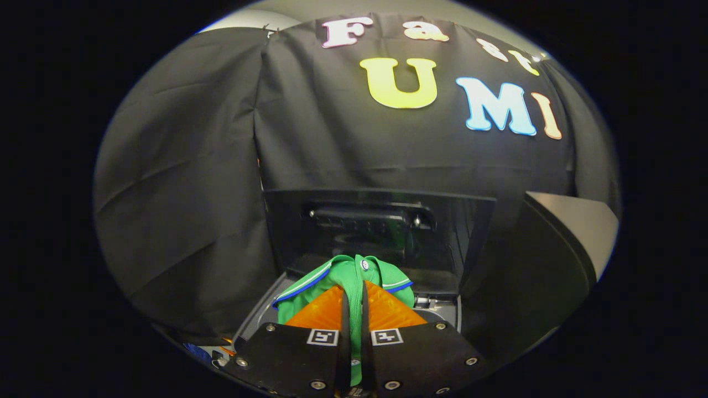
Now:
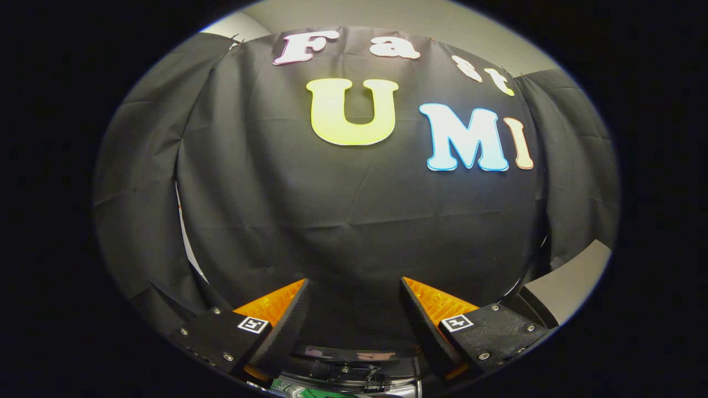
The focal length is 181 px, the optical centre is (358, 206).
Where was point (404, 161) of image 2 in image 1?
[447, 121]
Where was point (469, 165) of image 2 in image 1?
[501, 127]
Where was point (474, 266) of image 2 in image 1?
[506, 217]
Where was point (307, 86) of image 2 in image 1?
[361, 64]
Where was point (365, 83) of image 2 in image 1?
[408, 61]
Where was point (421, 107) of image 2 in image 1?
[457, 80]
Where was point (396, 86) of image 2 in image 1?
[434, 64]
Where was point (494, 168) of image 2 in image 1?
[524, 132]
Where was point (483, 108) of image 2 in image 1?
[511, 83]
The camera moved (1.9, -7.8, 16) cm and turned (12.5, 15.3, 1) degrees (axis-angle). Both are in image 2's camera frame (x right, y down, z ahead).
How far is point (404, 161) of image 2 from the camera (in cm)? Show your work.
Same point in image 1: (447, 121)
Lens distortion: too large to triangulate
Depth ≈ 55.5 cm
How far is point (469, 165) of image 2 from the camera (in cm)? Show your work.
Same point in image 1: (501, 127)
Lens distortion: too large to triangulate
Depth ≈ 55.4 cm
